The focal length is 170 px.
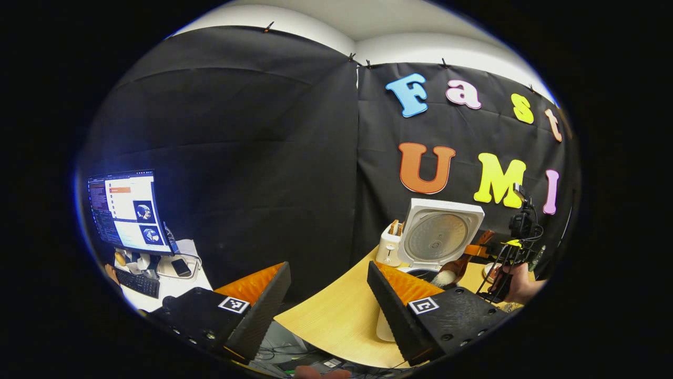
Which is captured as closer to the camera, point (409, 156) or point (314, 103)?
point (314, 103)

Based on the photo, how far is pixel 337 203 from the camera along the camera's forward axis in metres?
0.94

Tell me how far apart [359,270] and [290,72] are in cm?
103.5

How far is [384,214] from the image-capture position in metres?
0.95

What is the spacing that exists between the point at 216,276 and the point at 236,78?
0.96 m

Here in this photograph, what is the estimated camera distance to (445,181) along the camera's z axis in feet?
2.49

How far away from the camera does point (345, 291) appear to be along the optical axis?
46.6 centimetres

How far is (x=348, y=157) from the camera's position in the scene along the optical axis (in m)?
0.93

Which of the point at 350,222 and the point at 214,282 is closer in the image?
the point at 214,282

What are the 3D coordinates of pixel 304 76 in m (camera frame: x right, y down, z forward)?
(-0.157, -0.642, 0.634)

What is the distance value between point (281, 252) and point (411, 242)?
0.61 meters

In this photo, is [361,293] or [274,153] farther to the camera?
[274,153]

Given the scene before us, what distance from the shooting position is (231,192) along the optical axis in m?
0.56

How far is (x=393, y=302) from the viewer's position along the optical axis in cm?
7.9

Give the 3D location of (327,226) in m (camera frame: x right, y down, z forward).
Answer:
(-0.045, 0.223, 0.917)

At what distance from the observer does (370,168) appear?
0.96 meters

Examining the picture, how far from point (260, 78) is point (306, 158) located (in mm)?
486

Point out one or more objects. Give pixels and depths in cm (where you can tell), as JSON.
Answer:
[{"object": "pale wooden tabletop", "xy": [331, 321]}, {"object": "white toaster", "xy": [390, 245], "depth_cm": 62.0}, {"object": "spoon bowl", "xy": [456, 267]}]
